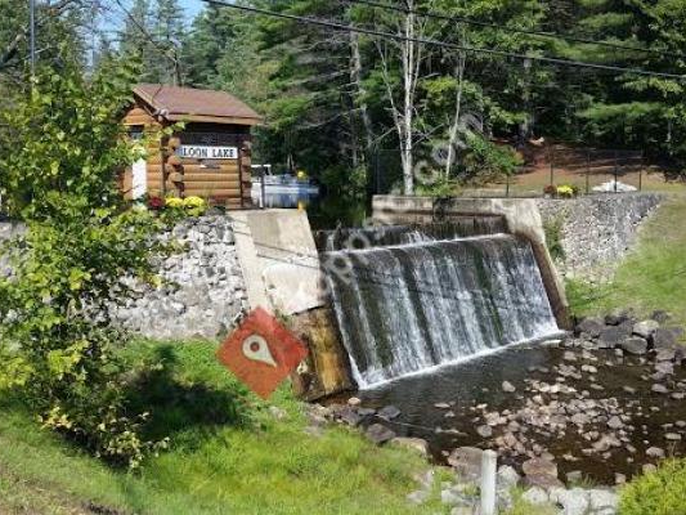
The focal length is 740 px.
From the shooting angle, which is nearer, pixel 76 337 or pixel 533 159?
pixel 76 337

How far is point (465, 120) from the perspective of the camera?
109ft

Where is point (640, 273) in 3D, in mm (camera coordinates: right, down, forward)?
(9502, 514, 23424)

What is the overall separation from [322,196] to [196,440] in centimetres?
3135

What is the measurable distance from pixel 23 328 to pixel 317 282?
8293 millimetres

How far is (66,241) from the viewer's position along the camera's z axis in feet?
26.4

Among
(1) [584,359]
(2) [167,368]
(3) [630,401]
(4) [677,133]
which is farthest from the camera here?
(4) [677,133]

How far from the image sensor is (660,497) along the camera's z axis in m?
7.38

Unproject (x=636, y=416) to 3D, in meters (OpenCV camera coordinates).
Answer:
(6.08, 3.29, 15.18)

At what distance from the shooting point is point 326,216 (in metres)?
33.0

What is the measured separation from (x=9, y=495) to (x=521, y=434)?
993 centimetres

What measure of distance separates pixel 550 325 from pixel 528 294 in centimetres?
113

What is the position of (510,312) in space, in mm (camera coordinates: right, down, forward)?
(4809, 1572, 21118)

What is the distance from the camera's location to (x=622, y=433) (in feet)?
46.6

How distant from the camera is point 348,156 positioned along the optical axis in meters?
41.1

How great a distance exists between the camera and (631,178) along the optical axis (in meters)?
31.8

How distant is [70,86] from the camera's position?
8.33 meters

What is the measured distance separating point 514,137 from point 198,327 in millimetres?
33490

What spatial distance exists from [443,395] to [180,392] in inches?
245

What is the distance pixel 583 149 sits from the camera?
37882 mm

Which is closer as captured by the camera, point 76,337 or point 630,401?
point 76,337

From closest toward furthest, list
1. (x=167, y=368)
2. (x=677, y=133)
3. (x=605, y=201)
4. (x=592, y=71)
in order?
(x=167, y=368)
(x=605, y=201)
(x=677, y=133)
(x=592, y=71)

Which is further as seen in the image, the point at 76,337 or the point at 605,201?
the point at 605,201
